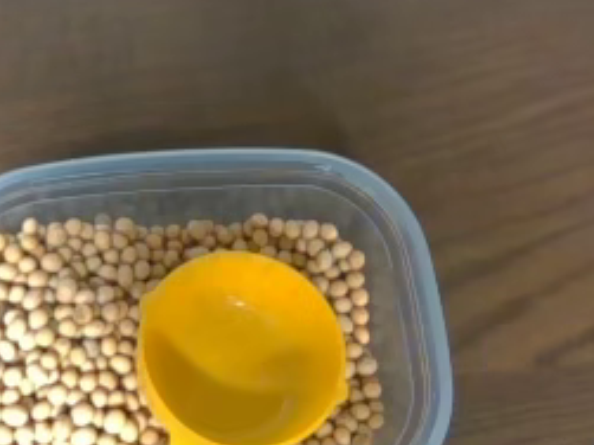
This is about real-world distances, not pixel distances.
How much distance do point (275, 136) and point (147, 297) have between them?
130mm

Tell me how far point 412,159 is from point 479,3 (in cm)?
9.1

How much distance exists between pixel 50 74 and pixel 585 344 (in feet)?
0.842

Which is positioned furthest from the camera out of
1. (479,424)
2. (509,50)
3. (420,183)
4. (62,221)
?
(509,50)

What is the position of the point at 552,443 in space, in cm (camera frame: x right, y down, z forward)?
(10.2, 9.1, 33.3)

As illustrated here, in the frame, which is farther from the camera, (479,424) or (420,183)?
(420,183)

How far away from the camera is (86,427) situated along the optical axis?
228 millimetres

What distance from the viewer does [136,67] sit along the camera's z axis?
339 mm

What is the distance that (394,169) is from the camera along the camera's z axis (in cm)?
35.6

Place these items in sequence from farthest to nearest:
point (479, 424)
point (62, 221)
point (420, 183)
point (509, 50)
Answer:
point (509, 50)
point (420, 183)
point (479, 424)
point (62, 221)

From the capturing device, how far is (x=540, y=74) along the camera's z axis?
1.289 feet

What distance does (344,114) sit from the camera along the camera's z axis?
35.9 cm

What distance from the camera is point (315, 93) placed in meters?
0.358

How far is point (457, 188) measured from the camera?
1.185 ft

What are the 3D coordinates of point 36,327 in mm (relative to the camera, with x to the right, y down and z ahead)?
(-83, 33, 235)

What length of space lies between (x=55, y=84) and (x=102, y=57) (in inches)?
0.96

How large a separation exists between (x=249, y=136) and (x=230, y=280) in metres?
0.108

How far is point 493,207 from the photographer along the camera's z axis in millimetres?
363

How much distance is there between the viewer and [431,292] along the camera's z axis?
0.256 meters

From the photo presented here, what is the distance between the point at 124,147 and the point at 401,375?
151 millimetres

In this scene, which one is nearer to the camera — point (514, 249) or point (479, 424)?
point (479, 424)

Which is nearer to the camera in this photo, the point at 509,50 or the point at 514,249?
the point at 514,249

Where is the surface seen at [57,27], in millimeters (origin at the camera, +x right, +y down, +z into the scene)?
(-106, -87, 336)
